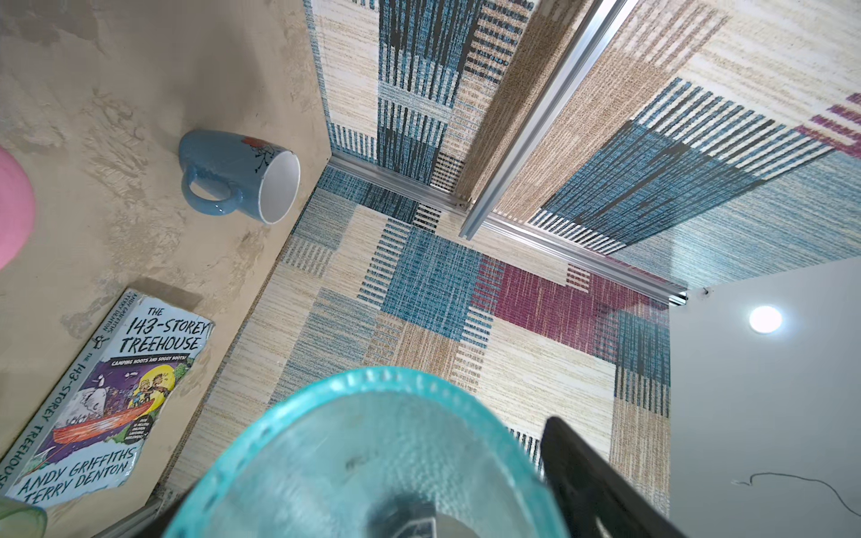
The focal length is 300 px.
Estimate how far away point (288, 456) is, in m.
0.080
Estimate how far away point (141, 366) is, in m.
0.338
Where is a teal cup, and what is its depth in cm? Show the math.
Pixel: (246, 171)
Opposite edges: (231, 211), (243, 135)
Span in the image = sqrt((243 - 231)**2 + (211 - 135)**2) = 77 px
Actual span ~ 7.7 cm
Distance from the camera = focal length * actual span / span in the image = 300 * 7.7 / 77 = 30.0 cm
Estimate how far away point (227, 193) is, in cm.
31.3
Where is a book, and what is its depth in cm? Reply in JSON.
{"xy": [73, 454], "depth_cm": 29.4}
